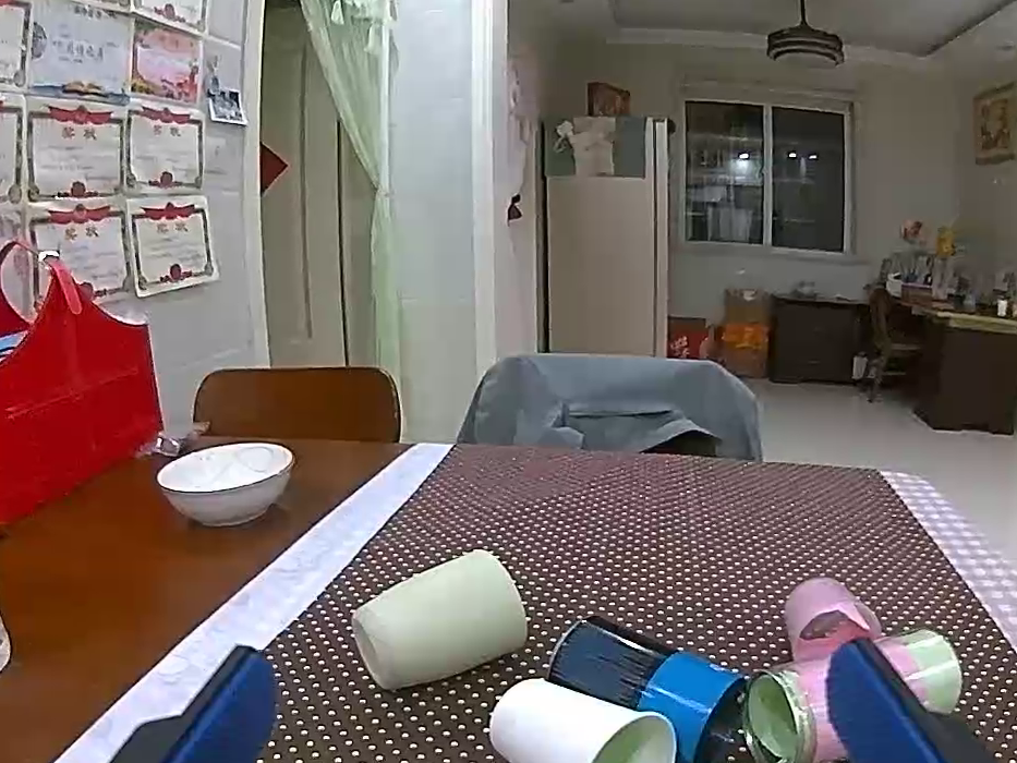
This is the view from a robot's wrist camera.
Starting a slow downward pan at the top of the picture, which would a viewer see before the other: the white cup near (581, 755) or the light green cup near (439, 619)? the light green cup
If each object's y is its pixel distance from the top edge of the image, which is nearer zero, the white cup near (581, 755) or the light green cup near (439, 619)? the light green cup
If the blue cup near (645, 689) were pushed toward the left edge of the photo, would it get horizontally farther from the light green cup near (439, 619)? no
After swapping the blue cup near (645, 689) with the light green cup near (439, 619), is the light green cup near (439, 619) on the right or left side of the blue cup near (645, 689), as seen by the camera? right
